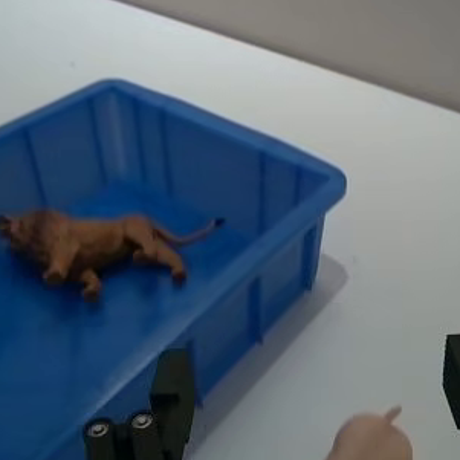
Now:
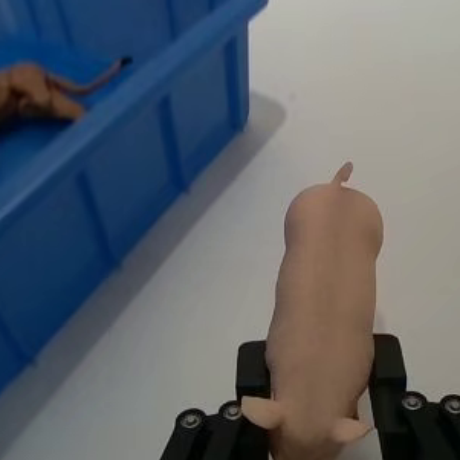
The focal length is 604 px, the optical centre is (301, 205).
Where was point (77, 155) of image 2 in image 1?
[191, 325]
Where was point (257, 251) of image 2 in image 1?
[316, 404]
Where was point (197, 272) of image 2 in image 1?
[264, 418]
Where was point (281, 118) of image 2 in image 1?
[345, 278]
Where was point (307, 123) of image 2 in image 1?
[365, 287]
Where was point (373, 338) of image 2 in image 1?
out of view
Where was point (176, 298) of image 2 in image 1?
[245, 441]
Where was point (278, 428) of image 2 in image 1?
out of view
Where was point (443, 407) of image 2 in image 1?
on the gripper
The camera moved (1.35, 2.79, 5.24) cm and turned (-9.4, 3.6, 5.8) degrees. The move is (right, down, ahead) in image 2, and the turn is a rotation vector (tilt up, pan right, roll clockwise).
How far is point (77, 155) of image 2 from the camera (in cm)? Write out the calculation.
In image 1: (191, 325)
Lens distortion: small
Corrected for the turn = (191, 325) rotated by (9.4, -3.6, -5.8) degrees = (162, 238)
Shift in x = 162 − 77 = 85 px
Pixels from centre = 162 − 301 = -139 px
Depth = (focal length × move right − pixels from centre × move ahead) ÷ shift = (604 × 1.35 − (-139) × 5.24) ÷ 85 = (815.4 − (-728.36)) ÷ 85 = 1543.76 ÷ 85 = 18.2 cm
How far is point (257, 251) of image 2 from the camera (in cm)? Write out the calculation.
In image 1: (316, 404)
Lens distortion: small
Corrected for the turn = (316, 404) rotated by (9.4, -3.6, -5.8) degrees = (293, 298)
Shift in y = 298 − 251 = 47 px
Pixels from centre = 298 − 205 = 93 px
Depth = (focal length × move down − pixels from centre × move ahead) ÷ shift = (604 × 2.79 − 93 × 5.24) ÷ 47 = (1685.16 − 487.32) ÷ 47 = 1197.84 ÷ 47 = 25.5 cm
